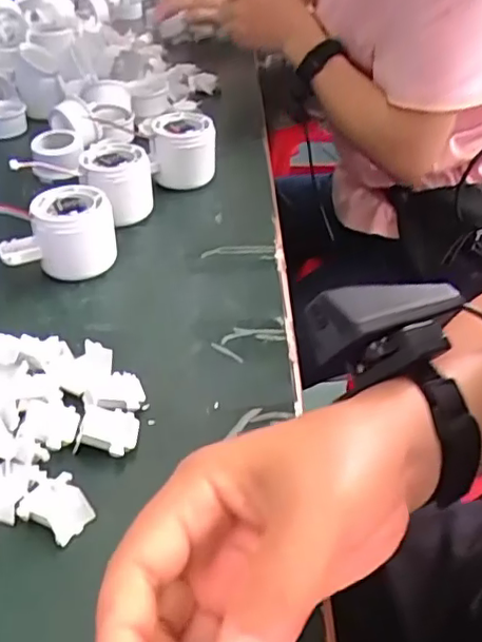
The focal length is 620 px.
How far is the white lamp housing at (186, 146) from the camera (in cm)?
57.5
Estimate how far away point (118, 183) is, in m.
0.49
